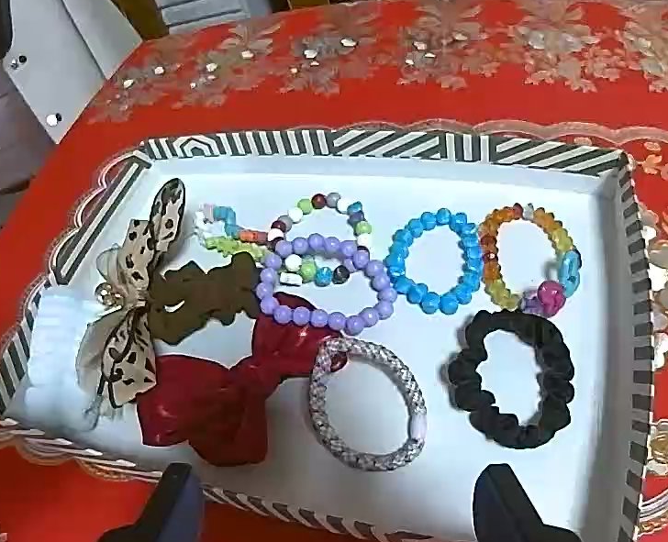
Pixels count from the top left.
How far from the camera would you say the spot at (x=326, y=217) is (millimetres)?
348
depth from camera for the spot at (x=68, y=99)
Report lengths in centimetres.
83.0
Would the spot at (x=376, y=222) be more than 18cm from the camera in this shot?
Yes.
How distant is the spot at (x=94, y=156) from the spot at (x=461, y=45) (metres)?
0.342
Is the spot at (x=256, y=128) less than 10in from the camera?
No.
